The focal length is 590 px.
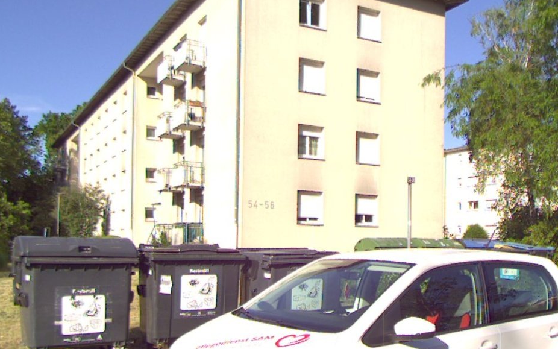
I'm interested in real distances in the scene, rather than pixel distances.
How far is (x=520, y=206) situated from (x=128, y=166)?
26523 millimetres

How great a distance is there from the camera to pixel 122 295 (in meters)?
6.83

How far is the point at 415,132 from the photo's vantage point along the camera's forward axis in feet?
94.4

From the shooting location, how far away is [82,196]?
153 feet

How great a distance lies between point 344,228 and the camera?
26505 millimetres

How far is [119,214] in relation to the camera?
4452 centimetres

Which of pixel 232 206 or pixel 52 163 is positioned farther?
pixel 52 163

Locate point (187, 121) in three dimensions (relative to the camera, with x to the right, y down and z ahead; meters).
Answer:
(-4.36, -2.37, 28.94)

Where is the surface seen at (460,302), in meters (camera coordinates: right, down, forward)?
(1.33, 0.90, 4.23)

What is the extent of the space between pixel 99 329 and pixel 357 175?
21.2 meters

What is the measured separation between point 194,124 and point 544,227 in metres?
17.2

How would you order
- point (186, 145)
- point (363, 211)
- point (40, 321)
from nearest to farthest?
point (40, 321)
point (363, 211)
point (186, 145)

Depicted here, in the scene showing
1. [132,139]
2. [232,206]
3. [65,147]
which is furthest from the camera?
[65,147]

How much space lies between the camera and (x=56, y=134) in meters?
74.5

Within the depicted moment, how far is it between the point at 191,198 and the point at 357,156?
8.45m

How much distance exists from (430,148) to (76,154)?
144 feet

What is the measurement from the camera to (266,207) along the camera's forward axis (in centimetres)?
2484

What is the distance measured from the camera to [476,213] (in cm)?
6492

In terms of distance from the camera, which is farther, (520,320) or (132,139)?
(132,139)

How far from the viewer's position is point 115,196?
45.4 meters

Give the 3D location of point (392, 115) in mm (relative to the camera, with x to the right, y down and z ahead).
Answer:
(5400, -2668, 28212)

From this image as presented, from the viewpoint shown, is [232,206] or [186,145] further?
[186,145]

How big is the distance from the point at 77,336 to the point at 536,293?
4.80 m
